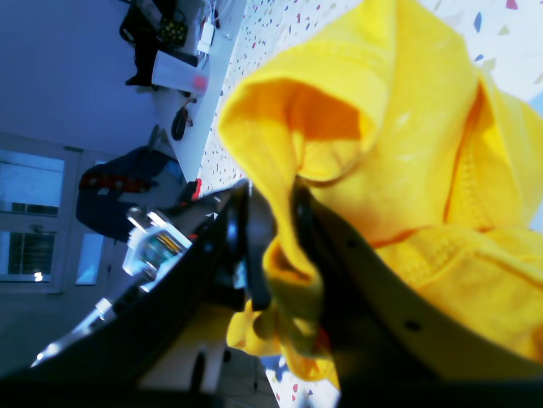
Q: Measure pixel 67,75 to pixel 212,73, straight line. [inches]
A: 72.8
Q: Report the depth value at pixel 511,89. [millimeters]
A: 199
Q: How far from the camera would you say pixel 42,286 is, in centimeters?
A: 307.6
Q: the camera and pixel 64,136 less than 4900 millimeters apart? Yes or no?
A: yes
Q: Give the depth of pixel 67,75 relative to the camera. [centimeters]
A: 213.1
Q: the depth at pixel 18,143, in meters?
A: 2.362
